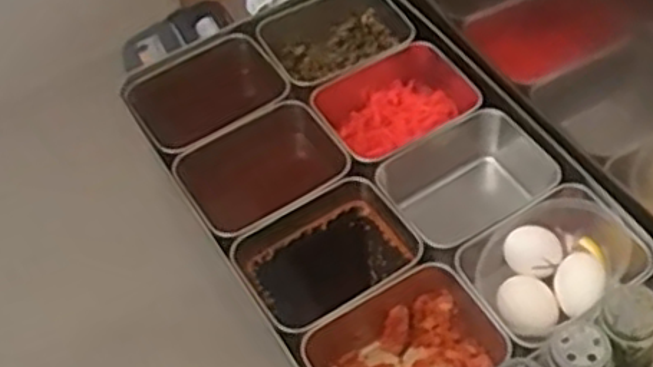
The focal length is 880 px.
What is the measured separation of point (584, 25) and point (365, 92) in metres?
0.22

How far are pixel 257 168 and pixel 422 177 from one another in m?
0.17

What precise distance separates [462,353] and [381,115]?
10.08 inches

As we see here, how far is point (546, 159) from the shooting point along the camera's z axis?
825mm

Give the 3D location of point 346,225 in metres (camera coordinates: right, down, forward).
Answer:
(0.017, 0.036, 0.737)

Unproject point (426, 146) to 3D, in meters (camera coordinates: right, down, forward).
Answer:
(0.087, -0.032, 0.756)

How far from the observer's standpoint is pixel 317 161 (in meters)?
0.85

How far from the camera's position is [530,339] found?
0.64 meters

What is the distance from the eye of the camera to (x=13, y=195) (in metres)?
0.84

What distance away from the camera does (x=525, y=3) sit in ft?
2.79

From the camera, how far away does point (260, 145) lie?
82.4 cm

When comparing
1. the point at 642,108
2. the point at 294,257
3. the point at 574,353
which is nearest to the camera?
the point at 574,353

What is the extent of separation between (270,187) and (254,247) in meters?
0.16

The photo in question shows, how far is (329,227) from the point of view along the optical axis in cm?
73.4

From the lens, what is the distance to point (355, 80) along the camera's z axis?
0.81 meters

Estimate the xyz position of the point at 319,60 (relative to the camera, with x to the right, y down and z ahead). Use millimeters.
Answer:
(-7, -124, 892)

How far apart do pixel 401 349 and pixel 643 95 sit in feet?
1.12

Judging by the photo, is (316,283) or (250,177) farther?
(250,177)

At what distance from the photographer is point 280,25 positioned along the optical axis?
33.87 inches

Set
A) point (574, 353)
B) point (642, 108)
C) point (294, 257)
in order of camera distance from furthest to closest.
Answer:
point (642, 108) > point (294, 257) > point (574, 353)

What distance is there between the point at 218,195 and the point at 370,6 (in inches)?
9.49

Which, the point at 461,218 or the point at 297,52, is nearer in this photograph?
the point at 461,218
